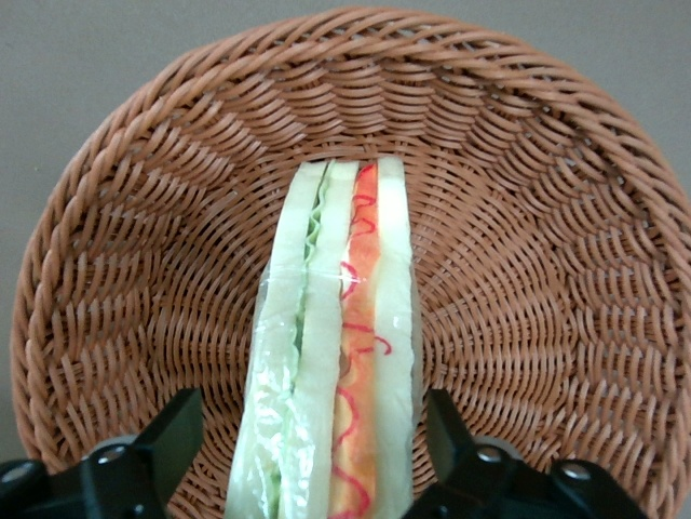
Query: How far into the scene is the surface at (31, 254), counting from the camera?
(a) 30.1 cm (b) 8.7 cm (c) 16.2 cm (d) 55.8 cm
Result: (c) 16.2 cm
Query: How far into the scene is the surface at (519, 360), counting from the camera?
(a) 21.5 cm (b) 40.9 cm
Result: (a) 21.5 cm
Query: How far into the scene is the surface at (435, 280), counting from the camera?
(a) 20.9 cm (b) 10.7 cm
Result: (a) 20.9 cm
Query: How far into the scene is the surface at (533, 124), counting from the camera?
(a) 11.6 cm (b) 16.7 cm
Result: (b) 16.7 cm
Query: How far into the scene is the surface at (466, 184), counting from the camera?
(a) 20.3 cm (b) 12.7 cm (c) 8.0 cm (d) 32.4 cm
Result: (a) 20.3 cm
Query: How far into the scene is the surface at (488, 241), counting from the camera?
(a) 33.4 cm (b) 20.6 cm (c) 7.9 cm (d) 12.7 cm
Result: (b) 20.6 cm
